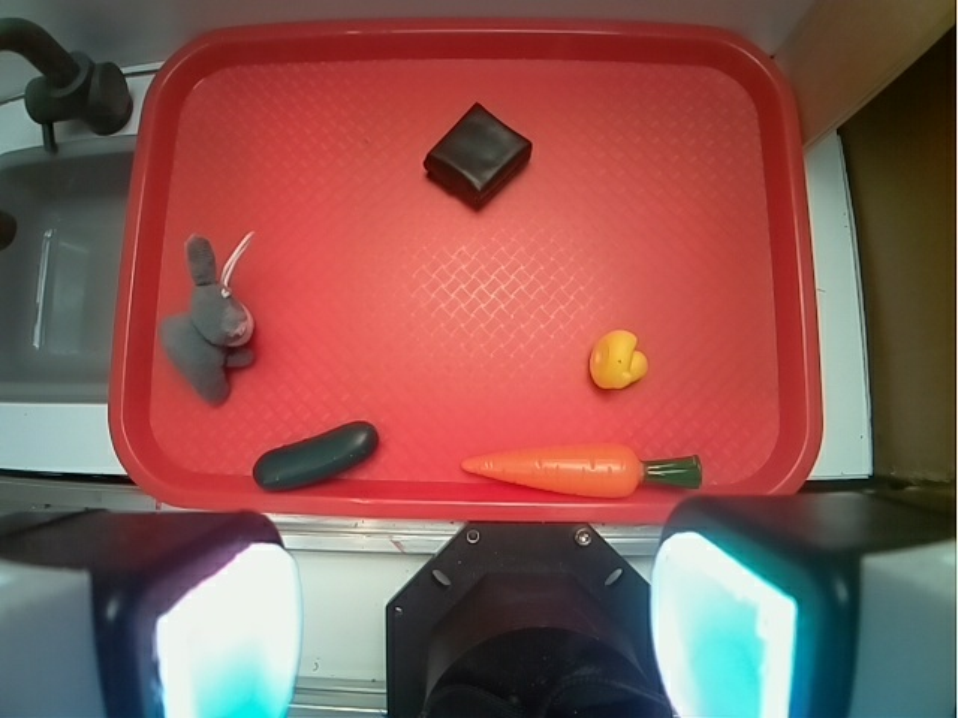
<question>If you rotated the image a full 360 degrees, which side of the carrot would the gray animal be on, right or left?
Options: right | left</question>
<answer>left</answer>
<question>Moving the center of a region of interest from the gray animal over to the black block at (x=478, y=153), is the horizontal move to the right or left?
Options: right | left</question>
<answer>right</answer>
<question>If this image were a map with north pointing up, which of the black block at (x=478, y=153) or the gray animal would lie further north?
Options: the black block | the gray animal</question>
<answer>the black block</answer>
